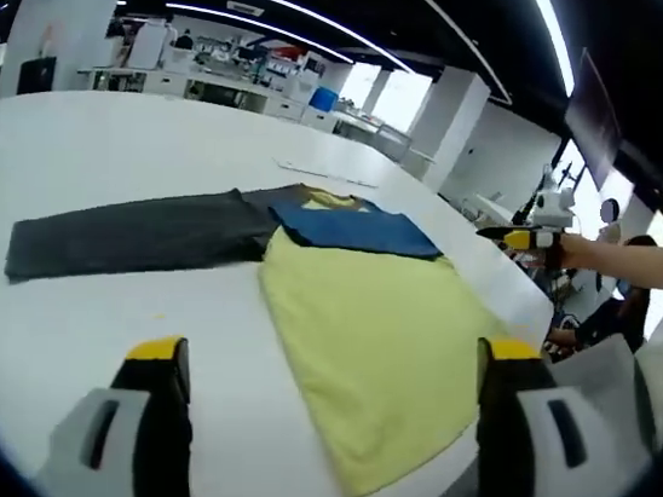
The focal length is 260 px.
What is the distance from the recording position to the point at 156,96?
2.212 ft

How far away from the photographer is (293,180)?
0.484 meters

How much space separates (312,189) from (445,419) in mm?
416

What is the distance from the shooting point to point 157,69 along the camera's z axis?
140.0 cm

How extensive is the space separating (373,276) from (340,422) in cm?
19.8

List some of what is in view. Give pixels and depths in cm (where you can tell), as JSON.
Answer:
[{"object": "dark grey flat sheet", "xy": [126, 238], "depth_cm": 19.7}, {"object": "yellow garment", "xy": [380, 337], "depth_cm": 24.4}, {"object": "white table", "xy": [114, 144]}, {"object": "thin white strip", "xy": [332, 174], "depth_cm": 60.9}]

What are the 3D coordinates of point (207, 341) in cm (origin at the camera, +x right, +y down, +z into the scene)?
(-9.4, 7.2, 17.0)

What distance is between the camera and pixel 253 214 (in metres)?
0.324

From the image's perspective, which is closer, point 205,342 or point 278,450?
point 278,450

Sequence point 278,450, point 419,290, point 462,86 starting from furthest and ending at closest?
point 462,86 → point 419,290 → point 278,450

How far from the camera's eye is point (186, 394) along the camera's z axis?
0.081 m

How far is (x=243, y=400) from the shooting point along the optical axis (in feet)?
0.481

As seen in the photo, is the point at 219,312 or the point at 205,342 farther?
the point at 219,312

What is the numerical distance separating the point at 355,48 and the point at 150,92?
5.826 m

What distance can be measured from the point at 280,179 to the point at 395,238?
238 millimetres

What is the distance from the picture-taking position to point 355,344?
22.6cm

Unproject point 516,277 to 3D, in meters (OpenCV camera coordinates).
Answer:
(0.548, 0.095, 0.612)

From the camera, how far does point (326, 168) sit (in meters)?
0.631
